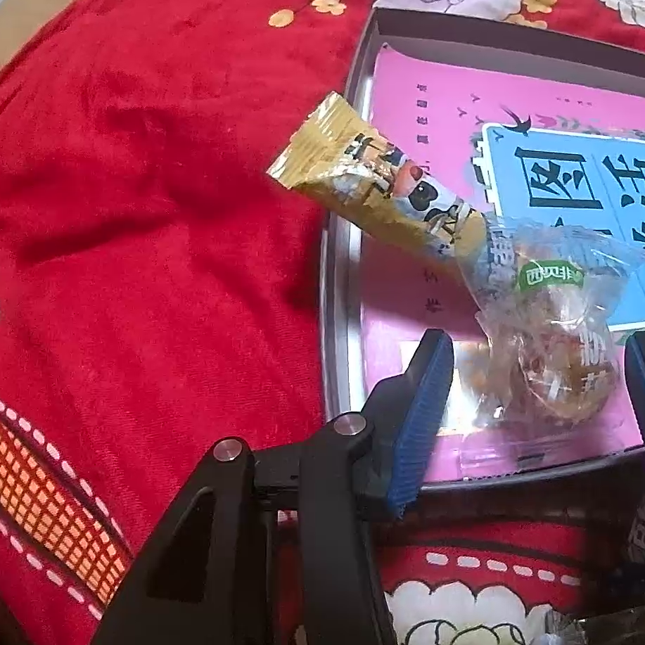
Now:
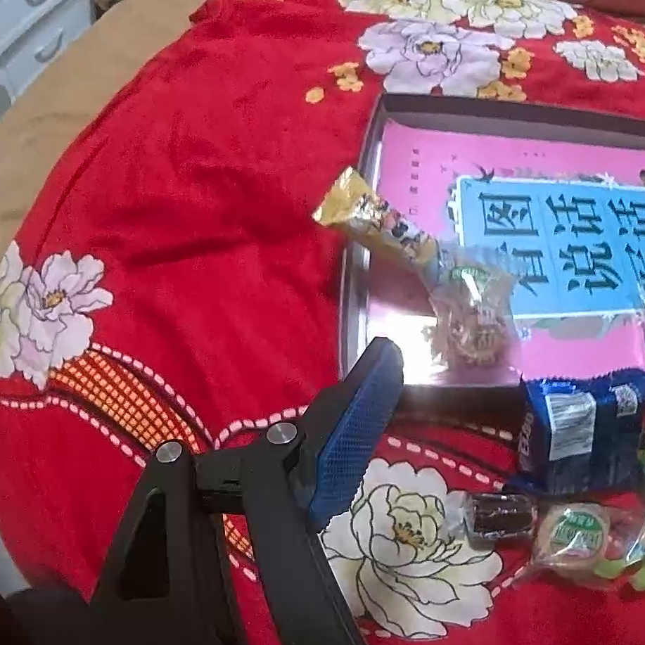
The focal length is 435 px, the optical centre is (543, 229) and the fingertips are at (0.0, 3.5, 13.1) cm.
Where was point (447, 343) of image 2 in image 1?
[514, 391]
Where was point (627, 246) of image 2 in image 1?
out of view
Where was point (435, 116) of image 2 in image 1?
[445, 44]
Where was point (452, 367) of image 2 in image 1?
[525, 429]
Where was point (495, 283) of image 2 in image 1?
[596, 288]
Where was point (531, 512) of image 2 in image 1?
out of view
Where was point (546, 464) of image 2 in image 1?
out of view
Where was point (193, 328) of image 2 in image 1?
[78, 363]
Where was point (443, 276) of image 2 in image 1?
[499, 276]
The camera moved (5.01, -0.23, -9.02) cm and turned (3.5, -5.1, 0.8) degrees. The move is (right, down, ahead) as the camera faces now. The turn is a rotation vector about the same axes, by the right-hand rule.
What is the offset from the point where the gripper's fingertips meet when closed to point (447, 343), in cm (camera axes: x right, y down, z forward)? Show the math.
In image 1: (514, 391)
Lens distortion: small
With the camera's turn undone = (514, 391) rotated by (-3.5, 5.1, -0.8) degrees = (555, 422)
Shift in x = 555 − 447 = 108 px
Pixels from centre = 555 − 543 = 12 px
Depth = (focal length × move right − pixels from centre × move ahead) ÷ shift = (435 × 5.01 − 12 × (-9.02)) ÷ 108 = (2179.35 − (-108.24)) ÷ 108 = 2287.59 ÷ 108 = 21.2 cm
Right of the camera ≈ -4.9 cm
Down from the camera ≈ 5.8 cm
Offset = (right, down, depth) − fingertips = (-4.9, 5.8, 21.2) − (0.0, 3.5, 13.1) = (-4.9, 2.3, 8.1) cm
Would the fingertips close on that exact spot? no
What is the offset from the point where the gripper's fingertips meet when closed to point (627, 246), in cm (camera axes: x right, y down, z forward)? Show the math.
In image 1: out of view, so can't triangulate
Depth by eye ≈ 31.0 cm
Right of the camera = (x − centre x) × depth ÷ focal length = (627 − 543) × 31.0 ÷ 435 = 6.0 cm
Down from the camera = (y − centre y) × depth ÷ focal length = (246 − 229) × 31.0 ÷ 435 = 1.2 cm
Offset = (right, down, depth) − fingertips = (6.0, 1.2, 31.0) − (0.0, 3.5, 13.1) = (6.0, -2.3, 17.9) cm
Would the fingertips close on that exact spot? no
